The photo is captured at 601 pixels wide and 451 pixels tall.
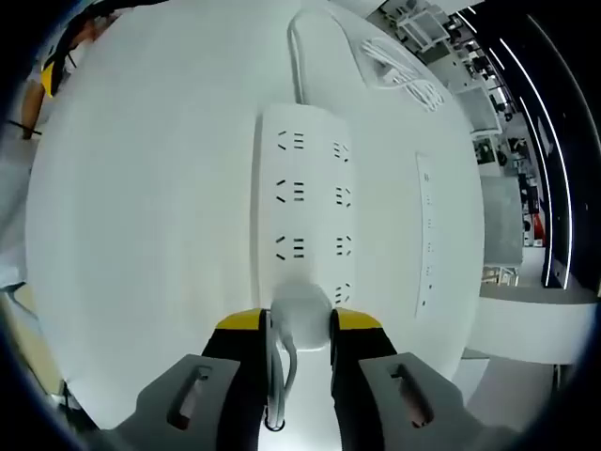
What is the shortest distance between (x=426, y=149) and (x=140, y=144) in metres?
0.439

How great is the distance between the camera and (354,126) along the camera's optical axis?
0.741 feet

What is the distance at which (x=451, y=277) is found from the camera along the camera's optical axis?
0.349 meters

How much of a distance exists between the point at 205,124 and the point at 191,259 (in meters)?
0.121

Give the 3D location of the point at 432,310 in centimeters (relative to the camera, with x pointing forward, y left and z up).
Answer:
(30.9, -26.8, -17.4)

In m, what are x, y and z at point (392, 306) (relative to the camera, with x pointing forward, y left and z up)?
(0.246, -0.132, -0.118)

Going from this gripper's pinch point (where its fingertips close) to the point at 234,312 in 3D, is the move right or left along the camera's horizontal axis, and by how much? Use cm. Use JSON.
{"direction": "left", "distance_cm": 7.0}

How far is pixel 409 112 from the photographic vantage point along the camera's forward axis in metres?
0.297

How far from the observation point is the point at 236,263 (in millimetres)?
161

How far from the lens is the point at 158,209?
0.133 metres

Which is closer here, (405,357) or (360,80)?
(405,357)

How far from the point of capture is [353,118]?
22.6 centimetres

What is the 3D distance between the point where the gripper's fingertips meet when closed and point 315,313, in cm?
2.6

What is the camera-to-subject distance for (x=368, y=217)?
0.227 meters

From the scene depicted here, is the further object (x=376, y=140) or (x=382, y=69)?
(x=382, y=69)

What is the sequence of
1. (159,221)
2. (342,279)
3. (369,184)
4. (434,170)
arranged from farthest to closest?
(434,170)
(369,184)
(342,279)
(159,221)

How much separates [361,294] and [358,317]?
0.455ft

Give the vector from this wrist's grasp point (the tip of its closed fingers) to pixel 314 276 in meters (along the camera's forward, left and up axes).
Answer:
(0.029, 0.000, 0.013)

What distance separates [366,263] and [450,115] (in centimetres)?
61.3

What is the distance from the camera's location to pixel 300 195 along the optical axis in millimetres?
155

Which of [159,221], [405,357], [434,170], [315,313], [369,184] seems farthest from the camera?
[434,170]

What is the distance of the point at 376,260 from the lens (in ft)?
0.757

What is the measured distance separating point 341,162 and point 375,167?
0.280 ft

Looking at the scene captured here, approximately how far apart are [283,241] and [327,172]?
0.228 feet

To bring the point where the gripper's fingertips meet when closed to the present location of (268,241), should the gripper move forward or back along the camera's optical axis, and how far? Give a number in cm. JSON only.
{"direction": "forward", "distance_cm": 2.5}

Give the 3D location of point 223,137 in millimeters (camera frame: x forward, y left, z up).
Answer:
(158, 69, 79)

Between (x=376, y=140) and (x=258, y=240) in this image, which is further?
(x=376, y=140)
